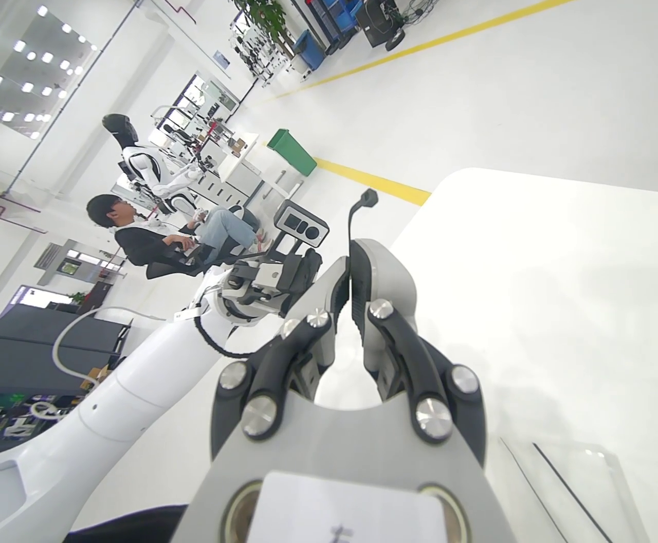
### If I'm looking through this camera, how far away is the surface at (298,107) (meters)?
It's about 4.098 meters away.

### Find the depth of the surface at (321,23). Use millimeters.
About 4072 millimeters.

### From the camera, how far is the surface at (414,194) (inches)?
56.5 inches from the camera.

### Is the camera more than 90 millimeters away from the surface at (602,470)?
Yes.

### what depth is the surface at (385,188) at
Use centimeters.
It's about 162.9 centimeters away.

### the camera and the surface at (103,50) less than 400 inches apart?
Yes.

